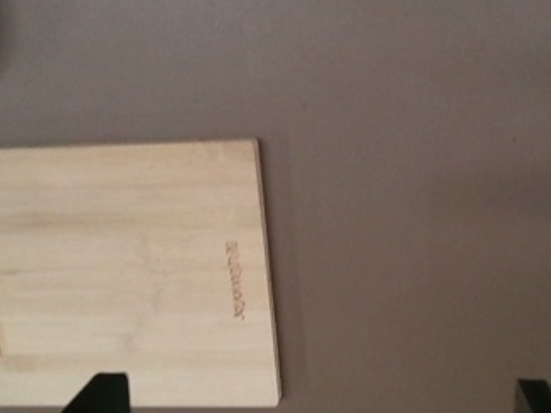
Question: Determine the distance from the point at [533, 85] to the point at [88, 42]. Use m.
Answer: 0.351 m

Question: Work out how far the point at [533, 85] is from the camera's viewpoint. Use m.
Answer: 0.477 m

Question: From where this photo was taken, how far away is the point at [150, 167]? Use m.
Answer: 0.542 m

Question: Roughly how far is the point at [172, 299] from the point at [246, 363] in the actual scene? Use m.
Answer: 0.084 m

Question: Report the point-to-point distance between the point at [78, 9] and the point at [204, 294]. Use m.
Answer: 0.251 m

